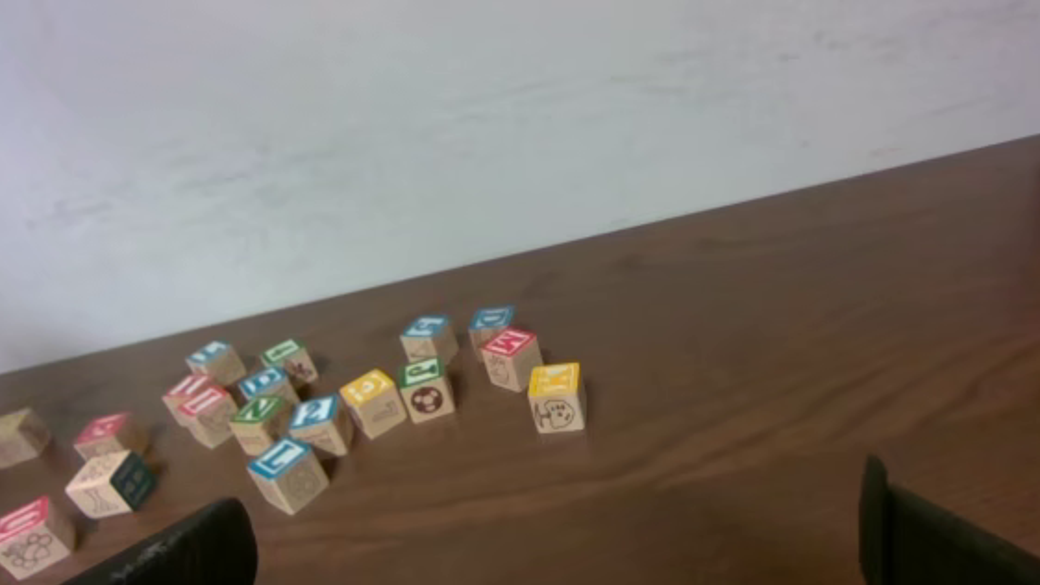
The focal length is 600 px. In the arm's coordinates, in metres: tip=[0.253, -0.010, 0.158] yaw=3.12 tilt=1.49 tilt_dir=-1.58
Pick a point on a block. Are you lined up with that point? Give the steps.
Block: at (30, 534)
Spot straight below the gripper: below the picture
Error right in the picture ≈ -0.341 m
Error up in the picture ≈ 0.181 m
Picture right, in the arm's axes = (cos(yaw), sin(yaw)) = (cos(3.12), sin(3.12)) = (-1.000, 0.022)
Picture up, in the arm's axes = (-sin(yaw), cos(yaw)) = (-0.022, -1.000)
Move = error right · picture right + error up · picture up = -0.341 · (-1.000, 0.022) + 0.181 · (-0.022, -1.000) = (0.337, -0.189) m
New position = tip + move = (0.253, -0.010) + (0.337, -0.189) = (0.590, -0.199) m
Length of the move = √(0.337² + (-0.189)²) = 0.386 m
Lined up (within 0.02 m)? 0.386 ≥ 0.02, so no
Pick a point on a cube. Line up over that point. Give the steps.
Cube: at (110, 489)
Spot straight below the gripper: below the picture
Error right in the picture ≈ -0.313 m
Error up in the picture ≈ 0.213 m
Picture right, in the arm's axes = (cos(yaw), sin(yaw)) = (cos(3.12), sin(3.12)) = (-1.000, 0.022)
Picture up, in the arm's axes = (-sin(yaw), cos(yaw)) = (-0.022, -1.000)
Move = error right · picture right + error up · picture up = -0.313 · (-1.000, 0.022) + 0.213 · (-0.022, -1.000) = (0.308, -0.220) m
New position = tip + move = (0.253, -0.010) + (0.308, -0.220) = (0.561, -0.230) m
Length of the move = √(0.308² + (-0.220)²) = 0.379 m
Lined up to begin with (within 0.02 m)? 0.379 ≥ 0.02, so no
